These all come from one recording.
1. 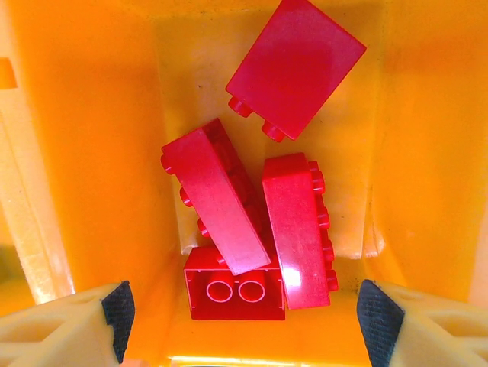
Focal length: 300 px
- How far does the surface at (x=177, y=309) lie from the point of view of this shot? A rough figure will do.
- 158 millimeters
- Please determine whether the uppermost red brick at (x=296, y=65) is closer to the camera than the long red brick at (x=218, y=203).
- yes
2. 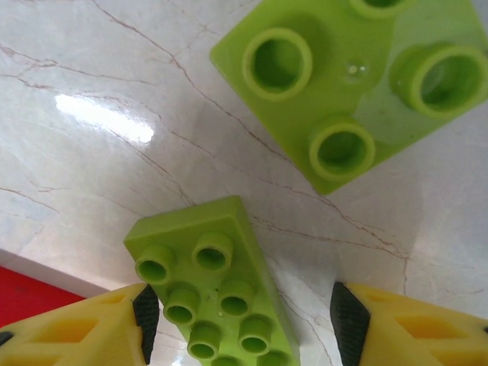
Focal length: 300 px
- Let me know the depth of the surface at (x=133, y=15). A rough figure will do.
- 61 millimeters
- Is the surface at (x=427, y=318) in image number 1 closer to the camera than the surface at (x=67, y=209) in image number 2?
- yes
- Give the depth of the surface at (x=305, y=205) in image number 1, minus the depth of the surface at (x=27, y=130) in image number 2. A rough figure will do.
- 43 millimeters
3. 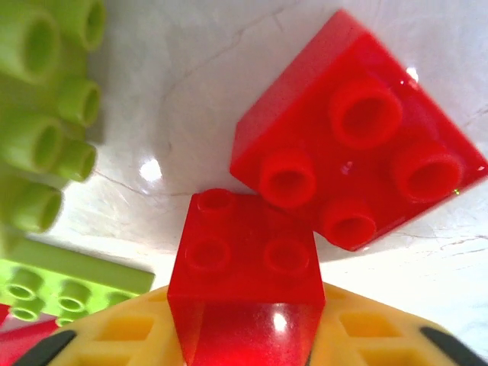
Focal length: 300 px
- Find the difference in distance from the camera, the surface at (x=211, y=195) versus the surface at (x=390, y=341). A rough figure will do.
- 22 millimeters
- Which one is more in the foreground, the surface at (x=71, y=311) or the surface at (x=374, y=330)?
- the surface at (x=374, y=330)
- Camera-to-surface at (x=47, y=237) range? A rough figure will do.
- 101 millimeters
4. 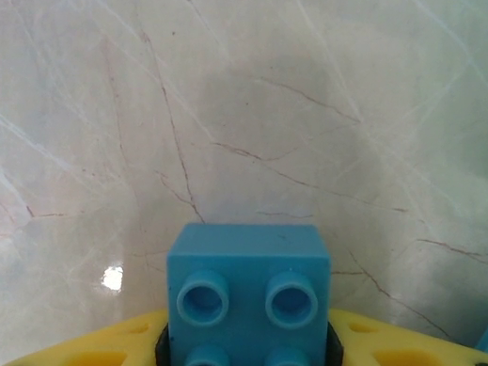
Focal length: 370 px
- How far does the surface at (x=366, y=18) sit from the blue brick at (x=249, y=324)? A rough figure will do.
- 67 millimeters
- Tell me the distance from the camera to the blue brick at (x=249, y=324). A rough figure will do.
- 70 millimeters
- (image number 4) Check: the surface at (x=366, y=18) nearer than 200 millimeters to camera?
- yes
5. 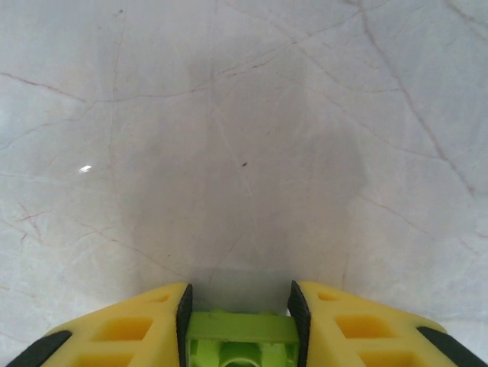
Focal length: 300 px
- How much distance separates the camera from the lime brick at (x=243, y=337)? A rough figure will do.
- 78 millimeters
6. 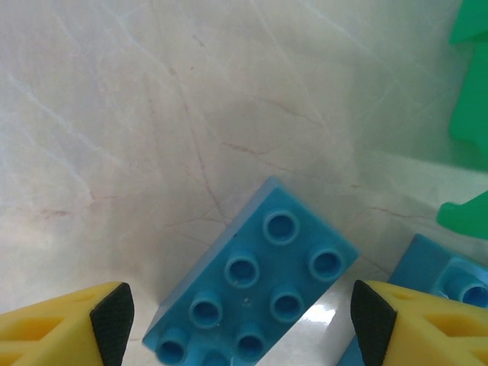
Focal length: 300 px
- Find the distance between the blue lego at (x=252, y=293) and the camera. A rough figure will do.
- 84 millimeters
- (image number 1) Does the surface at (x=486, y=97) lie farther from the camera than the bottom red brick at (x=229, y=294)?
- no
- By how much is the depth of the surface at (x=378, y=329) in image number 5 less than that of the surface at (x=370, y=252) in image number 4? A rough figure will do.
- 22 millimeters
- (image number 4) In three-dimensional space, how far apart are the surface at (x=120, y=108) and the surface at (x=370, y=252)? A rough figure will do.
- 67 millimeters
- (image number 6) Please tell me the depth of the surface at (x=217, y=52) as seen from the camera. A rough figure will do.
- 93 millimeters
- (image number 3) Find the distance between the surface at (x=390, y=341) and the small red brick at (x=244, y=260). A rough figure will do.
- 32 millimeters
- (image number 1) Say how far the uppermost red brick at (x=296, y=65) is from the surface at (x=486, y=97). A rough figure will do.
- 54 millimeters
